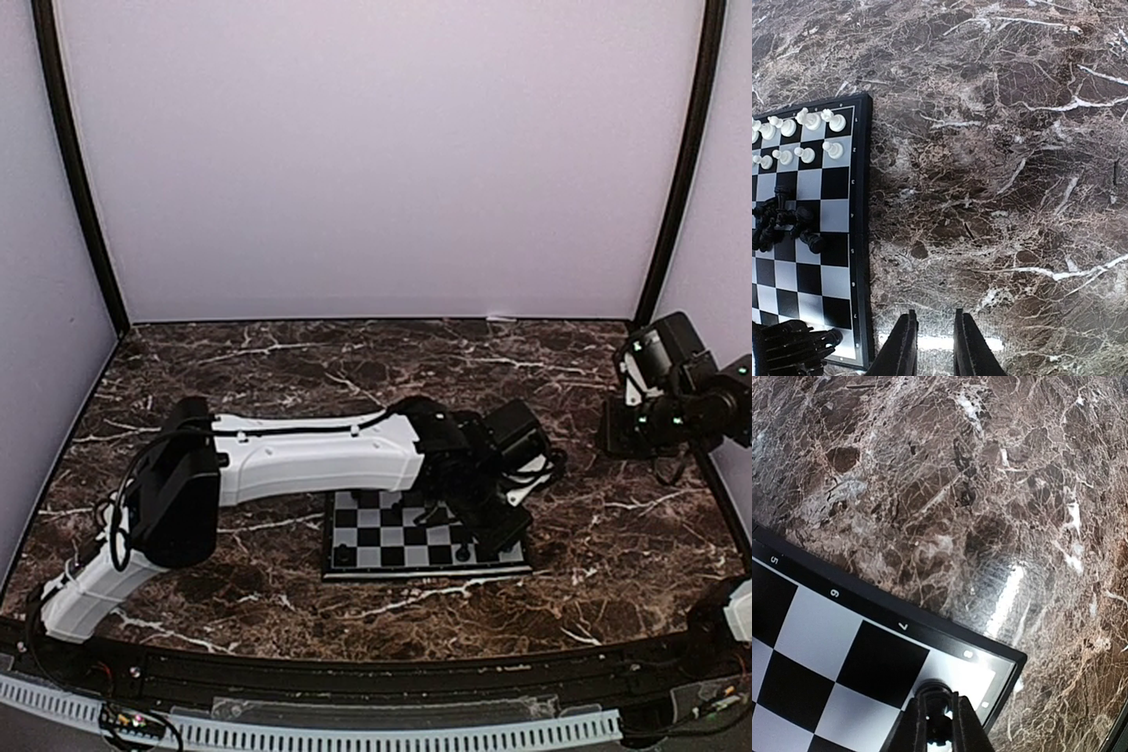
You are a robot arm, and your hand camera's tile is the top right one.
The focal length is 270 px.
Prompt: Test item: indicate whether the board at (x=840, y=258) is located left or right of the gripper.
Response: Should be left.

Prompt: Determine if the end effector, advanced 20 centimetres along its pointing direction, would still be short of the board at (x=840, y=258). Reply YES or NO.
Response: NO

